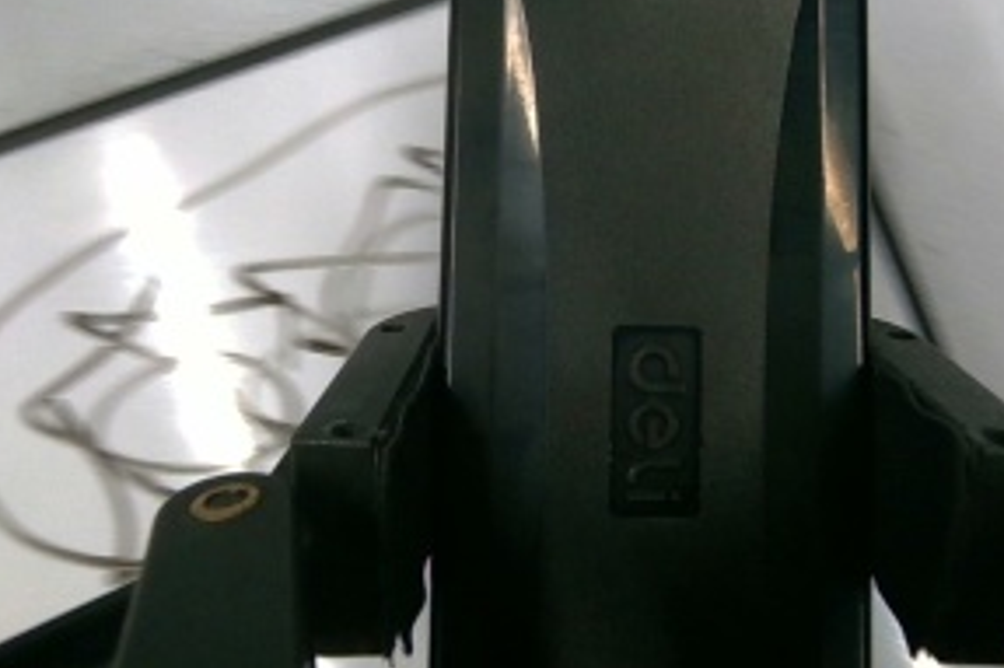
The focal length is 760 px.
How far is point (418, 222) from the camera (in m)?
0.114
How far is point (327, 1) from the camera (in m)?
0.120
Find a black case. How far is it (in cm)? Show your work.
Position in the image: (648, 575)
Edge pixels: (441, 308), (861, 315)
Size in pixels = √((861 − 441)² + (315 − 308)²) = 420 px
True size ≈ 4.3 cm
Depth = focal length × true size / size in pixels = 760 × 4.3 / 420 = 7.8 cm
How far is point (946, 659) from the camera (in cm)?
6.8
